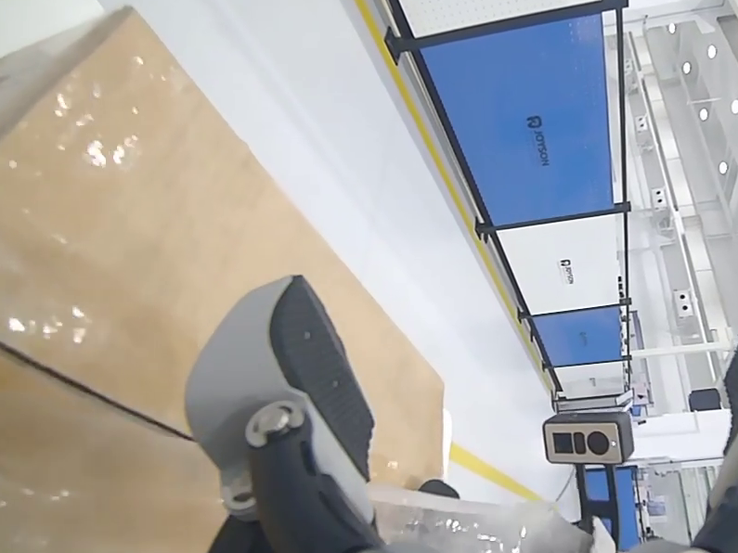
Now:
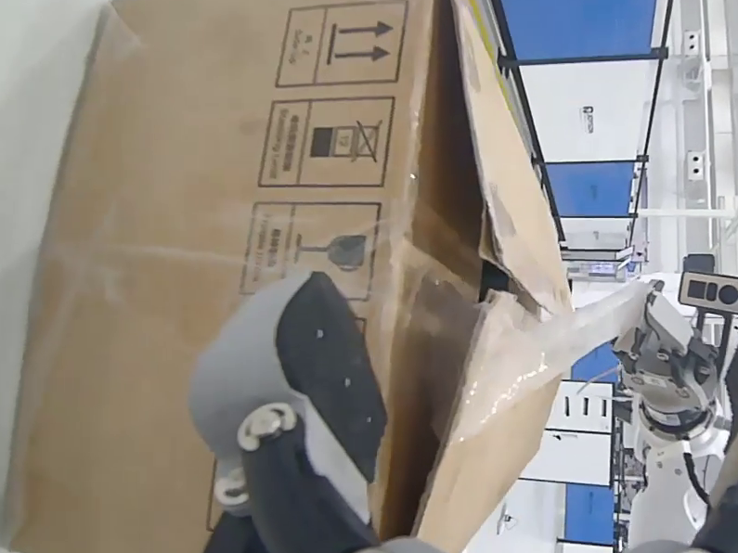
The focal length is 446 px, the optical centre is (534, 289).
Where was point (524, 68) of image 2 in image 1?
[500, 232]
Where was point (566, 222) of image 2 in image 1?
[561, 371]
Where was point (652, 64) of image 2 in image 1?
[617, 217]
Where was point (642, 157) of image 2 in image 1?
[625, 300]
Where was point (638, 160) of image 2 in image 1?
[622, 304]
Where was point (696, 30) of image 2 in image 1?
[661, 186]
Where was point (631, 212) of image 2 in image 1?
[625, 355]
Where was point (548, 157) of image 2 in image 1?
[534, 310]
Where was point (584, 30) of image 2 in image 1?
[551, 195]
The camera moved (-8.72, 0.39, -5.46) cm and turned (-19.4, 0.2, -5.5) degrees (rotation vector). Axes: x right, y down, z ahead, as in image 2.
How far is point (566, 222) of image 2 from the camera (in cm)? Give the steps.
In image 1: (561, 371)
Lens distortion: small
Corrected for the turn = (561, 371) rotated by (19.4, -0.2, 5.5) degrees = (559, 221)
Disparity in x = 559 − 566 = -7 px, too small to triangulate
Depth ≈ 513.9 cm
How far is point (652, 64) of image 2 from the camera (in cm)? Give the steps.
In image 1: (617, 217)
Lens distortion: small
Corrected for the turn = (617, 217) rotated by (19.4, -0.2, 5.5) degrees = (640, 56)
Disparity in x = 640 − 652 = -12 px
Pixels from centre = 640 − 534 = 106 px
Depth = (focal length × move right − pixels from centre × move ahead) ÷ disparity = (446 × (-8.72) − 106 × (-5.46)) ÷ (-12) = (-3889.12 − (-578.76)) ÷ (-12) = -3310.36 ÷ (-12) = 275.9 cm
